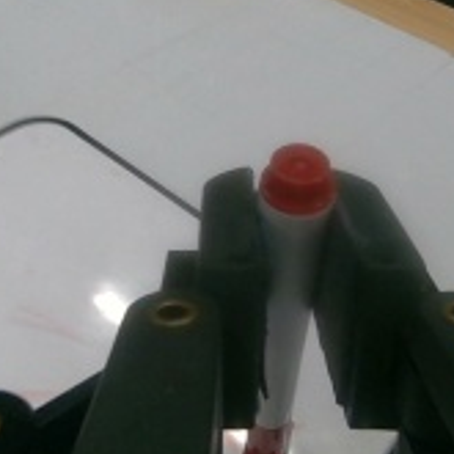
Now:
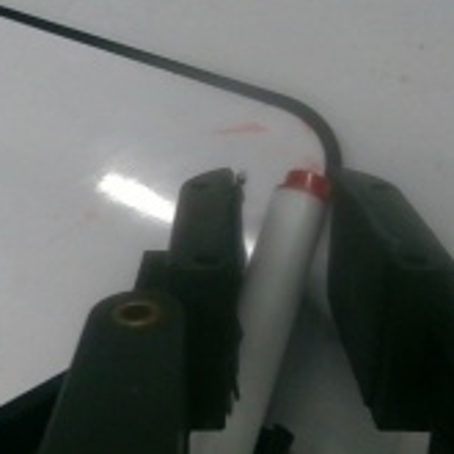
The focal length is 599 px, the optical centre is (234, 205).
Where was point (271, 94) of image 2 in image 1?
hidden
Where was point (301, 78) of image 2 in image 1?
hidden
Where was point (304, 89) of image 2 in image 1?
hidden
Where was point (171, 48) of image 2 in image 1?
hidden
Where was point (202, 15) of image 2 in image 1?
hidden
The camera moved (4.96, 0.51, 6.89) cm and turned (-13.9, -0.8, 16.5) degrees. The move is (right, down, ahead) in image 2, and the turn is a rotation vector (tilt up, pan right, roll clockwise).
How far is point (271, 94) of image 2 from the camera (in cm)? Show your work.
In image 1: hidden, so can't triangulate
Estimated depth ≈ 13.8 cm
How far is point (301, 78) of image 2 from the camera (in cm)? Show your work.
In image 1: hidden, so can't triangulate
Estimated depth ≈ 14.5 cm
